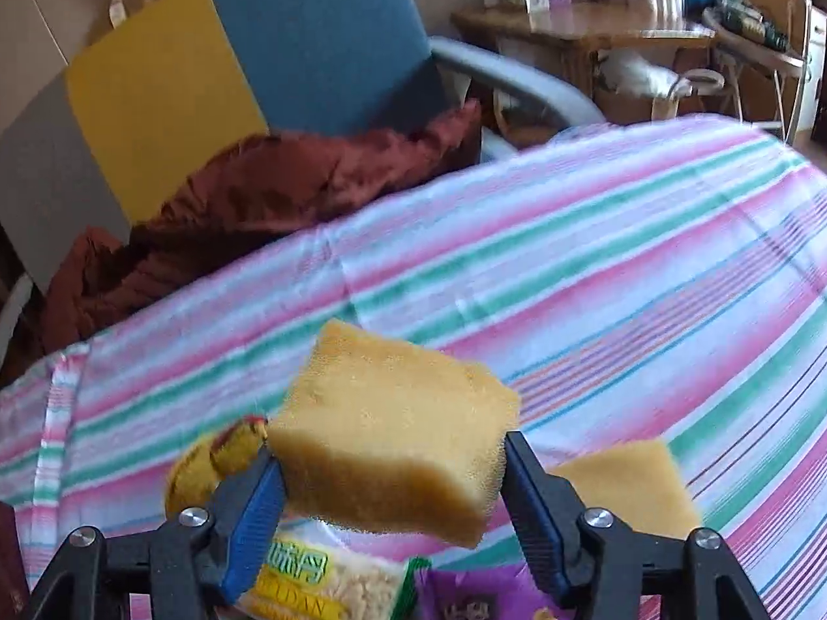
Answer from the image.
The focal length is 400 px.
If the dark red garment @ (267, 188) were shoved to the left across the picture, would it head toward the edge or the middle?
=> the edge
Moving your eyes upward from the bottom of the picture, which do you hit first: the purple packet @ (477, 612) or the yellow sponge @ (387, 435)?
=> the purple packet
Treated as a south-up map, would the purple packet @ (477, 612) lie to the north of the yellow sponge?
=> yes
